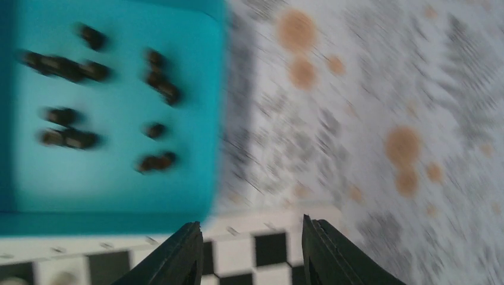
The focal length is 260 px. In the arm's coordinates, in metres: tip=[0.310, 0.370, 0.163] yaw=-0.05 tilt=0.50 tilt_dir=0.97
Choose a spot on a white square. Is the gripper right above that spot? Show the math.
White square: pixel (233, 252)
Spot straight below the gripper: (217, 179)
Offset right in the image ≈ 0.016 m
Offset up in the image ≈ -0.073 m
Image right, in the arm's axes = (cos(yaw), sin(yaw)) = (cos(-0.05), sin(-0.05)) = (0.999, -0.050)
Image up, in the arm's axes = (-sin(yaw), cos(yaw)) = (0.050, 0.999)
Move = offset right · image right + offset up · image up = 0.016 · (0.999, -0.050) + (-0.073) · (0.050, 0.999) = (0.012, -0.074) m
New position = tip + move = (0.310, 0.370) + (0.012, -0.074) = (0.322, 0.296) m
Distance to move = √(0.012² + (-0.074)²) = 0.075 m
Lined up (within 0.02 m)? 0.075 ≥ 0.02, so no
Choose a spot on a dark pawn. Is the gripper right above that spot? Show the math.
Dark pawn: pixel (93, 37)
Spot straight below the gripper: (217, 179)
Offset right in the image ≈ -0.095 m
Offset up in the image ≈ 0.116 m
Image right, in the arm's axes = (cos(yaw), sin(yaw)) = (cos(-0.05), sin(-0.05)) = (0.999, -0.050)
Image up, in the arm's axes = (-sin(yaw), cos(yaw)) = (0.050, 0.999)
Move = offset right · image right + offset up · image up = -0.095 · (0.999, -0.050) + 0.116 · (0.050, 0.999) = (-0.089, 0.121) m
New position = tip + move = (0.310, 0.370) + (-0.089, 0.121) = (0.221, 0.491) m
Distance to move = √((-0.089)² + 0.121²) = 0.150 m
Lined up (within 0.02 m)? 0.150 ≥ 0.02, so no
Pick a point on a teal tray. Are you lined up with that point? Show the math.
Teal tray: pixel (76, 192)
Spot straight below the gripper: (217, 179)
Offset right in the image ≈ -0.118 m
Offset up in the image ≈ -0.007 m
Image right, in the arm's axes = (cos(yaw), sin(yaw)) = (cos(-0.05), sin(-0.05)) = (0.999, -0.050)
Image up, in the arm's axes = (-sin(yaw), cos(yaw)) = (0.050, 0.999)
Move = offset right · image right + offset up · image up = -0.118 · (0.999, -0.050) + (-0.007) · (0.050, 0.999) = (-0.118, -0.001) m
New position = tip + move = (0.310, 0.370) + (-0.118, -0.001) = (0.192, 0.369) m
Distance to move = √((-0.118)² + (-0.001)²) = 0.118 m
Lined up (within 0.02 m)? 0.118 ≥ 0.02, so no
